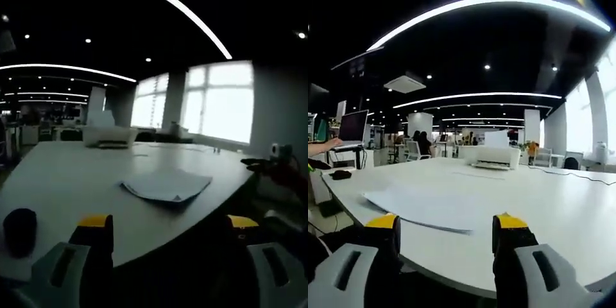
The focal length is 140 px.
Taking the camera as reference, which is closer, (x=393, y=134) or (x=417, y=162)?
(x=417, y=162)

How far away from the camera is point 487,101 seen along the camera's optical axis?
16.802ft

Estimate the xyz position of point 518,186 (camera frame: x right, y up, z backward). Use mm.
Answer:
(247, -137, -535)

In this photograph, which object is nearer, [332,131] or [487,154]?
[487,154]

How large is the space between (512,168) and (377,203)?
0.867 metres

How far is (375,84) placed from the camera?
3216 mm

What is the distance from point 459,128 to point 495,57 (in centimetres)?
343.2

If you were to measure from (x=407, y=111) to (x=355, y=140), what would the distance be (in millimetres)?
5097

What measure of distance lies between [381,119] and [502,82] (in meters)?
4.892

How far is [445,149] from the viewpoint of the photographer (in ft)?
13.676

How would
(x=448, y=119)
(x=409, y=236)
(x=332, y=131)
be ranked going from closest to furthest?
(x=409, y=236) < (x=332, y=131) < (x=448, y=119)

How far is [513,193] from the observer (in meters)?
0.450

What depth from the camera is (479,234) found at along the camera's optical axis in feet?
0.738

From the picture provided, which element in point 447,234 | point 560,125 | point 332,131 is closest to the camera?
point 447,234

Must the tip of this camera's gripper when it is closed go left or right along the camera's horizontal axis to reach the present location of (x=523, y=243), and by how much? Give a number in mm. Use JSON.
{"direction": "right", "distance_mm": 42}

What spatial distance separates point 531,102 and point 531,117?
2.285ft

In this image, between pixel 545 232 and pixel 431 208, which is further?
pixel 431 208

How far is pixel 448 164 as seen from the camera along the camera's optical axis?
1.017 metres

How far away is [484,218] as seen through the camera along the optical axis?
0.285m

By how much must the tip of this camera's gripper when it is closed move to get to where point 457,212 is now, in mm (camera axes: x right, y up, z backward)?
(-5, -85, -183)

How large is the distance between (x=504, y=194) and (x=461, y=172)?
374mm

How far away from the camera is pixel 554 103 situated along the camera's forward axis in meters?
4.269

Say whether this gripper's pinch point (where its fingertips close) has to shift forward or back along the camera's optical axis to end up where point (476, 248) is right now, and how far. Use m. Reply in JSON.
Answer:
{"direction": "forward", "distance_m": 0.057}

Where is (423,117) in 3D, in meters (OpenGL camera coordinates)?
(-1.569, 1.526, -5.351)

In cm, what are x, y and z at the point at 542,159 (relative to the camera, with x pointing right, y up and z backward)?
(196.0, -12.3, -286.0)

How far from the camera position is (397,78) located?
2724 mm

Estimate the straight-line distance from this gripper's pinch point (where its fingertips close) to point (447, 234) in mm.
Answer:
133
